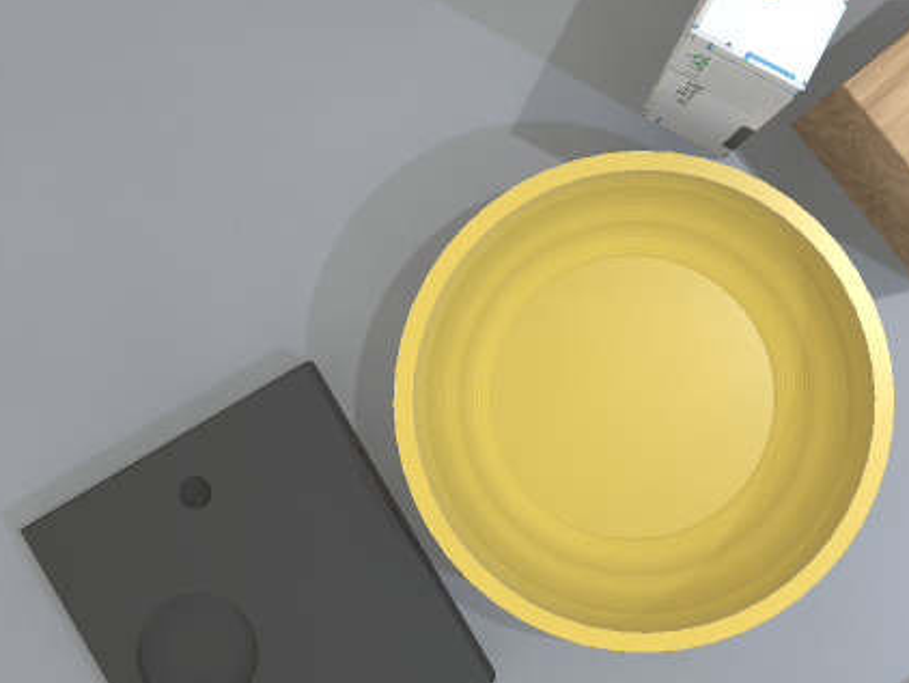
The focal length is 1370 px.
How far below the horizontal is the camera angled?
88°
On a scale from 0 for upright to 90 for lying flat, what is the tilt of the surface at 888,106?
90°
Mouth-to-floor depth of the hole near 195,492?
5 mm
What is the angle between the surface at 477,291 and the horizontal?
48°
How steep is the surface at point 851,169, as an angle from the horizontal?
90°
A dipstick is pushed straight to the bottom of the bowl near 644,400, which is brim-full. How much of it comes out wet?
18 mm
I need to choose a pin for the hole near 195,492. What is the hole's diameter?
6 mm
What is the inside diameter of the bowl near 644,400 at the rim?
81 mm
